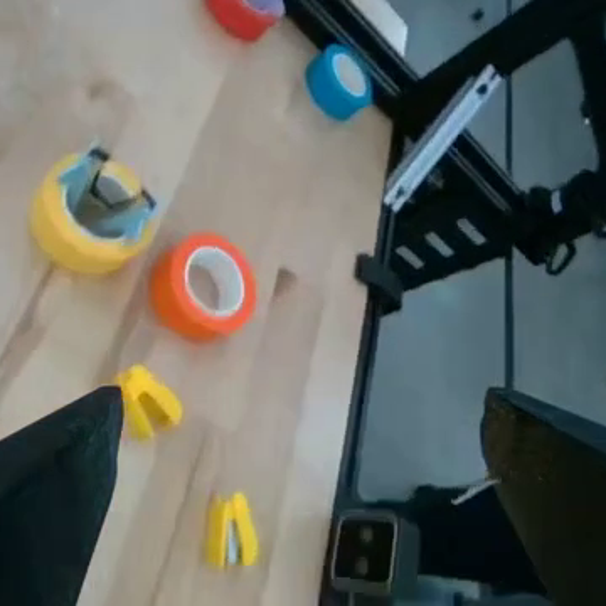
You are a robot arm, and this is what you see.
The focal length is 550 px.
Input: In the camera image, is it false that the yellow roll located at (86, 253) isn't on the orange tape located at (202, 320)'s left?
Output: yes
Input: Looking from the camera, where would a wedge on the yellow roll stop it from drifting sideways into the orange tape, right or left?
Output: right
